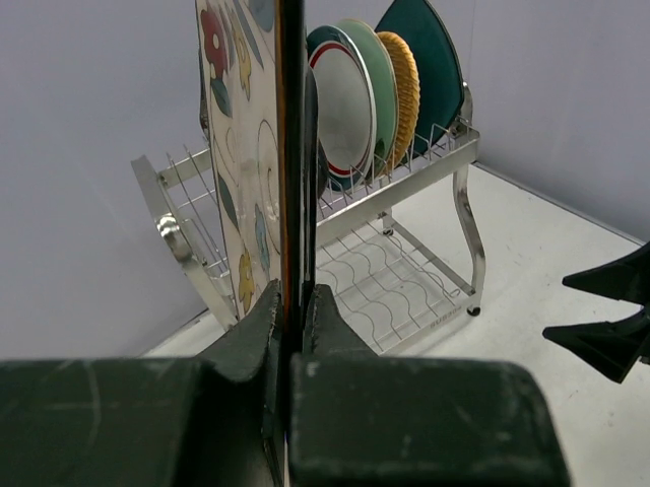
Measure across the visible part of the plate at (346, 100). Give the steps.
Real size ≈ 17.7 cm
Edges: (334, 26), (355, 185)
Size in the image = √((355 − 334)² + (185 − 26)²) = 160 px
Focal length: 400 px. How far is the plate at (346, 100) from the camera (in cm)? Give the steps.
Distance from the camera = focal length × real size ÷ size in the image = 400 × 17.7 ÷ 160 = 44.2 cm
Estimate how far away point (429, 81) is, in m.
0.48
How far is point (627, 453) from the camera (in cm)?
54.0
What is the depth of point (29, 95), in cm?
50.6
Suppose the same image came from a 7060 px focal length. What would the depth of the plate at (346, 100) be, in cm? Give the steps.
Distance from the camera = focal length × real size ÷ size in the image = 7060 × 17.7 ÷ 160 = 781.0 cm
